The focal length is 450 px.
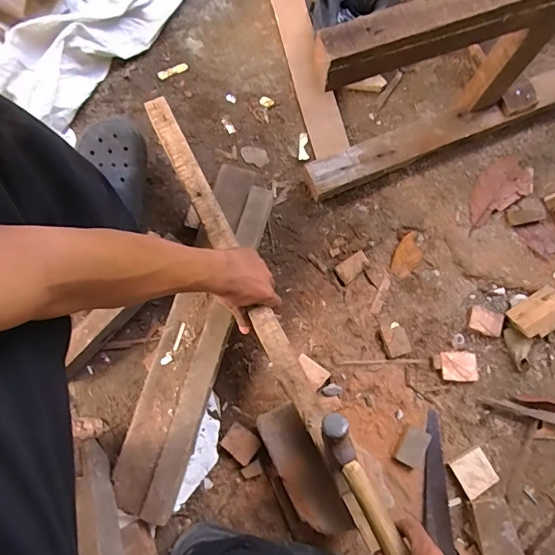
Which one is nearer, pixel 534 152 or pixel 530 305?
pixel 530 305

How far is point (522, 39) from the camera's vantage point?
619 mm

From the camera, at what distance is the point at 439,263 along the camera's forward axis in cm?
79.1

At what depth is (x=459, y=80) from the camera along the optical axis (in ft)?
2.789

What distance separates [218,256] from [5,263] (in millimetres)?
266

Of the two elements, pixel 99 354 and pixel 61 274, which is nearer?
pixel 61 274

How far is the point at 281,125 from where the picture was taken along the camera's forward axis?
0.823 meters

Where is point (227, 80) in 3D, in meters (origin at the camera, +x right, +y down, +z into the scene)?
(-0.094, -0.371, 0.841)

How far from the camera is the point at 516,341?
0.751 metres

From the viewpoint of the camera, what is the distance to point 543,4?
507 mm

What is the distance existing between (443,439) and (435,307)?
21.8 centimetres

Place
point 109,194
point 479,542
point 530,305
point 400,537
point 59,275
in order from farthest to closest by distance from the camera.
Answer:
1. point 530,305
2. point 479,542
3. point 109,194
4. point 400,537
5. point 59,275

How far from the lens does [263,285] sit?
0.594 m

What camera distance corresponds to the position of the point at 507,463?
71.1 cm

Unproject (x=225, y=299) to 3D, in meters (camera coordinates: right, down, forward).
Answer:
(-0.068, 0.029, 0.584)

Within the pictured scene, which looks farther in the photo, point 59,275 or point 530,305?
point 530,305

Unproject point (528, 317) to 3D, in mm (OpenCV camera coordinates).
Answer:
(408, 66, 728)

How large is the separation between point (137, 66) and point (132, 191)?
28.4cm

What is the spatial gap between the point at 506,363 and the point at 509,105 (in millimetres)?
442

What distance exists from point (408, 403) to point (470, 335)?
0.163 meters

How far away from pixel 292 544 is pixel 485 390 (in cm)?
39.6

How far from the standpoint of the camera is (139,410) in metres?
0.693

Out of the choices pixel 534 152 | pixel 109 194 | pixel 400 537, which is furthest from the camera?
pixel 534 152
